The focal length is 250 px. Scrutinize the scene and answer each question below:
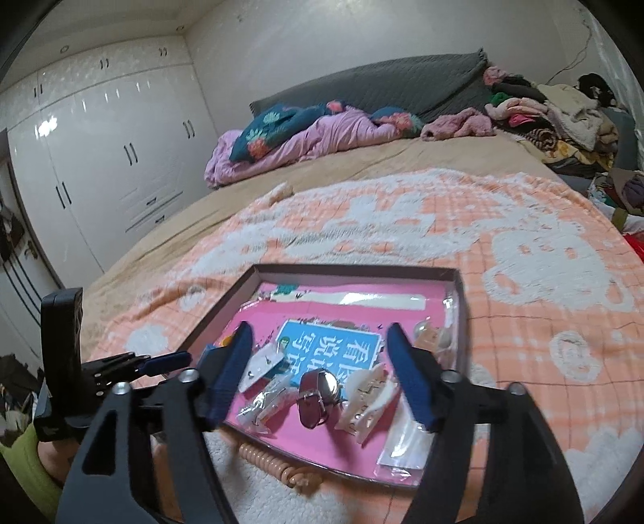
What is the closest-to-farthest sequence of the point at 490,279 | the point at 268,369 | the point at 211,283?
1. the point at 268,369
2. the point at 490,279
3. the point at 211,283

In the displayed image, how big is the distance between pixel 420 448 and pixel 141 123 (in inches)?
111.50

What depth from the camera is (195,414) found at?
0.063m

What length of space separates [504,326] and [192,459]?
27.7 cm

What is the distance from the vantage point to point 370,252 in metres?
0.386

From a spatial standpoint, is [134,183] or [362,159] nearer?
[362,159]

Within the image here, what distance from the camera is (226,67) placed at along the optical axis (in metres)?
1.938

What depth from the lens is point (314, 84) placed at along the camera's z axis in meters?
1.727

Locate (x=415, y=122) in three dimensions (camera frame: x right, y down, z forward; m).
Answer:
(0.560, -0.828, 1.189)

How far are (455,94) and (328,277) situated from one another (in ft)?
6.071

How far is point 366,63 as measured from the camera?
153.4 cm

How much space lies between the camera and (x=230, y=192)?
51.60 inches

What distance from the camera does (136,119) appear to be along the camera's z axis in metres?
1.594

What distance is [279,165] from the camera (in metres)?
1.456

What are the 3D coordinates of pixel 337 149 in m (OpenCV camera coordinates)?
(0.103, -0.678, 1.337)

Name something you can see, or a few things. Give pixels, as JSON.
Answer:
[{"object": "watch", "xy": [318, 389]}, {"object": "peach coiled hair tie", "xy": [274, 464]}]

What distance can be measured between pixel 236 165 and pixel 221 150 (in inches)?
10.75

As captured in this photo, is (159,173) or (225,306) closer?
(225,306)
